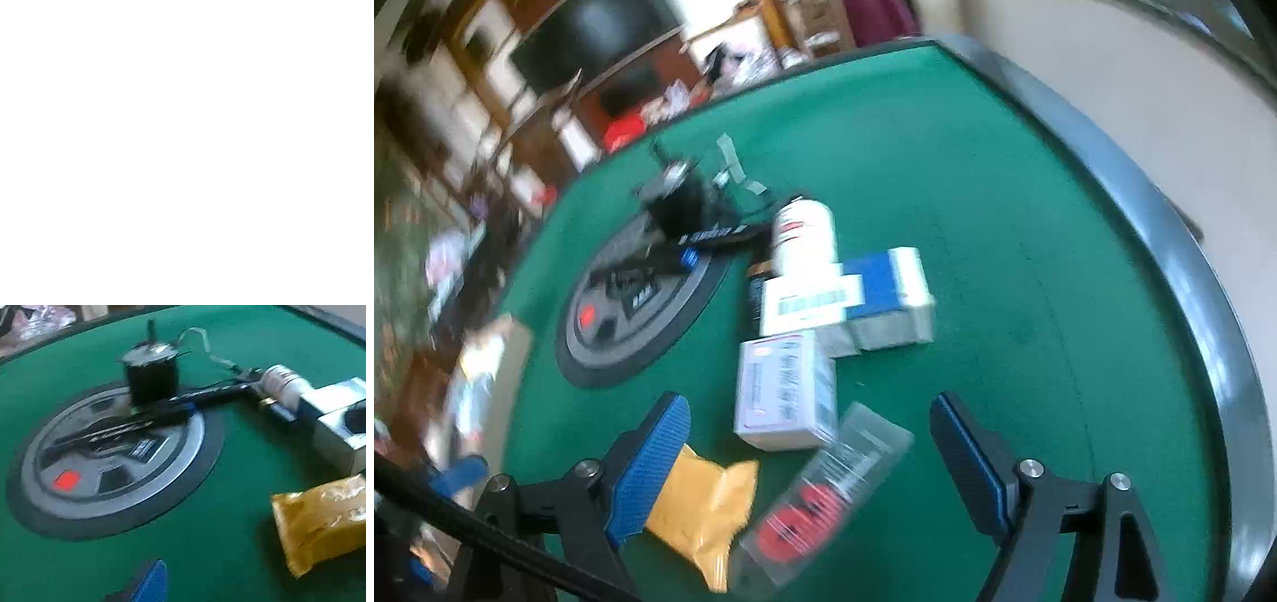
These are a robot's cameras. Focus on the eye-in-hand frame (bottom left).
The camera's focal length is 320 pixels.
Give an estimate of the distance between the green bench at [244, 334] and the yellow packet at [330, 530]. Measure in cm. 39.0 cm.
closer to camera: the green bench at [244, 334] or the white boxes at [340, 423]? The white boxes.
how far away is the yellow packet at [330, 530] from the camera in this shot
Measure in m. 0.174 m.
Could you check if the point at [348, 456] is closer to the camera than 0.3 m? Yes.
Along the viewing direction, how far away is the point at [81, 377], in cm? 43.9 cm.
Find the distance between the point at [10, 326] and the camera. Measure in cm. 155.0 cm.
